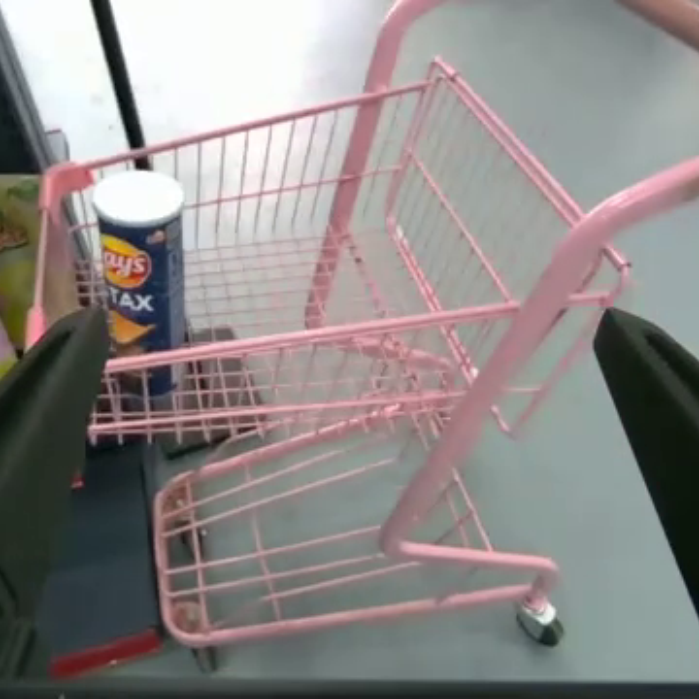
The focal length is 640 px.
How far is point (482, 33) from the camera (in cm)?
260.5
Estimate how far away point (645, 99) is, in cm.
224.9
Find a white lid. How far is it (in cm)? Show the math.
Location: (136, 195)
Edge pixels: (92, 199), (183, 199)
Apparent span = 183 − 92 = 91 px
Physical span ≈ 6.6 cm
Depth = focal length × physical span ÷ apparent span = 640 × 6.6 ÷ 91 = 46.4 cm
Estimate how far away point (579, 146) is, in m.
2.077
